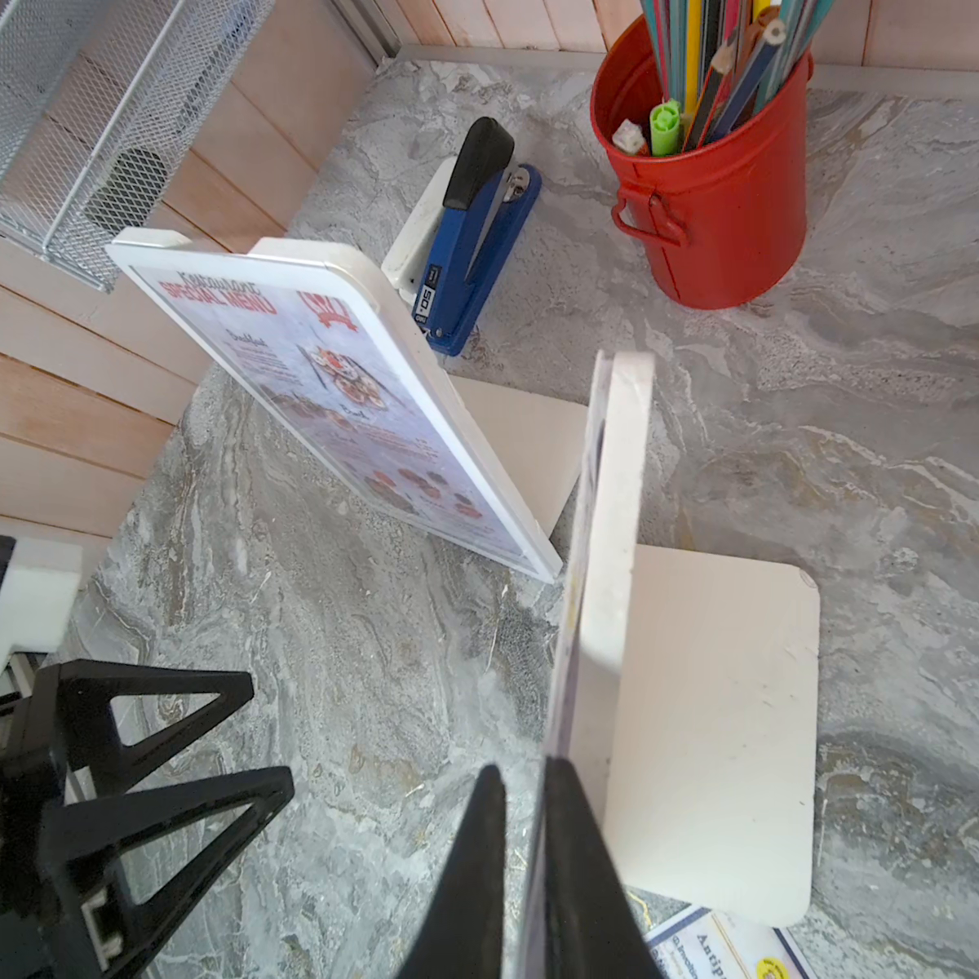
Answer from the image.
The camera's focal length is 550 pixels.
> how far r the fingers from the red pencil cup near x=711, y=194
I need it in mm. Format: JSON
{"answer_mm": 250}
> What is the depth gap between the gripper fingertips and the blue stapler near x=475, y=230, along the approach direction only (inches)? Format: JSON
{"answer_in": 14.5}
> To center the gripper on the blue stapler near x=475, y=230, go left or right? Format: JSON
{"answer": "left"}
